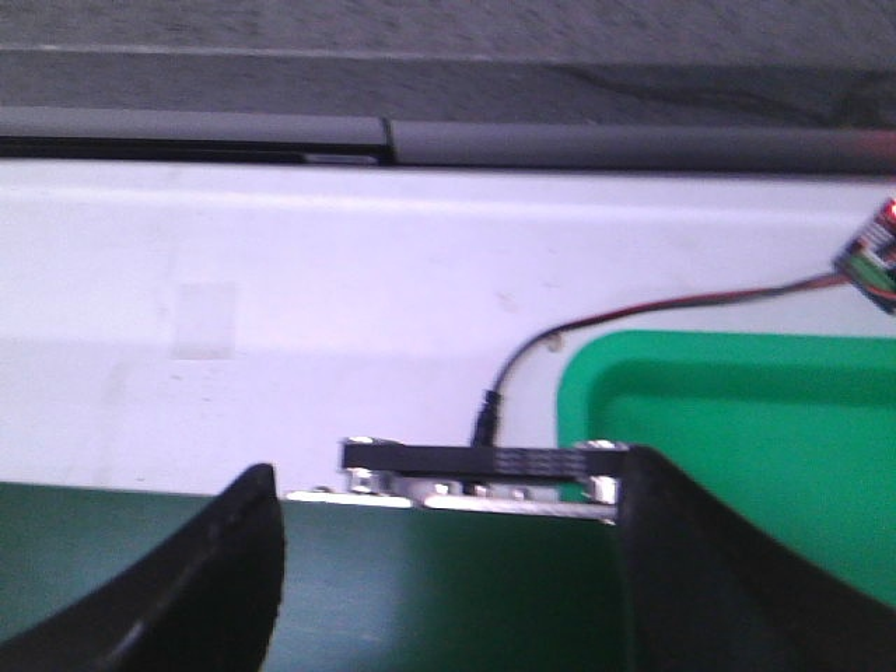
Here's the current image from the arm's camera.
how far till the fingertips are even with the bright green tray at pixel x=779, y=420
17 cm
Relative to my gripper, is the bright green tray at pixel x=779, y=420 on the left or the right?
right
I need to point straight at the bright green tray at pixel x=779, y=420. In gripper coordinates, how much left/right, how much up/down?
right 14 cm / down 8 cm
